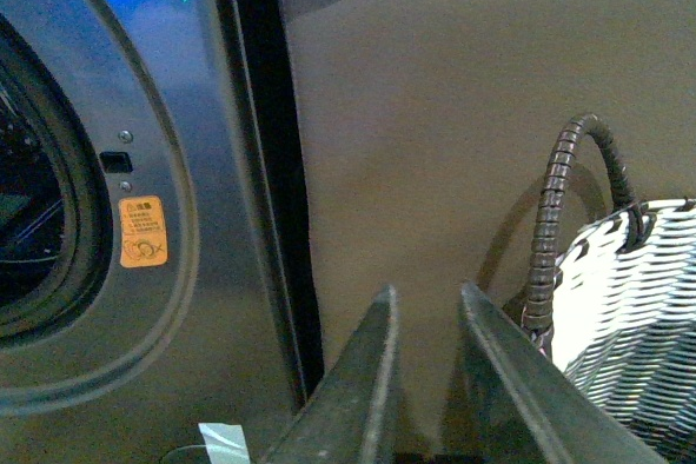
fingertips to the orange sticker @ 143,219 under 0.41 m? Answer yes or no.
yes

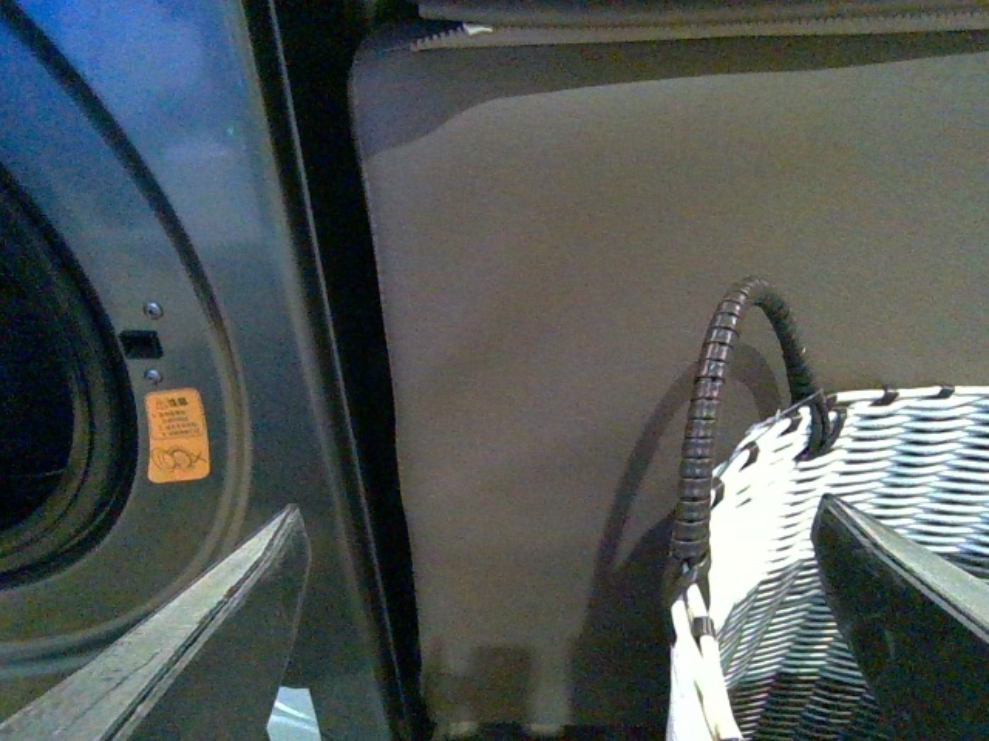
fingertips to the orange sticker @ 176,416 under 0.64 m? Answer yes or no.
yes

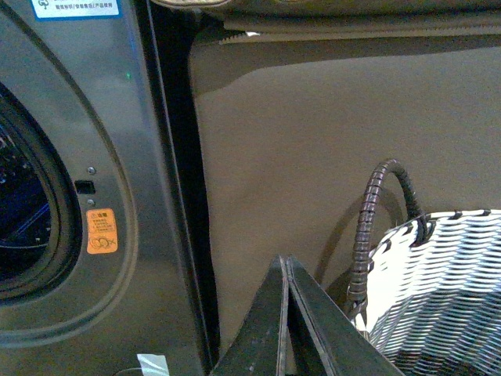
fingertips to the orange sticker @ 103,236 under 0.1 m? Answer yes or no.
no

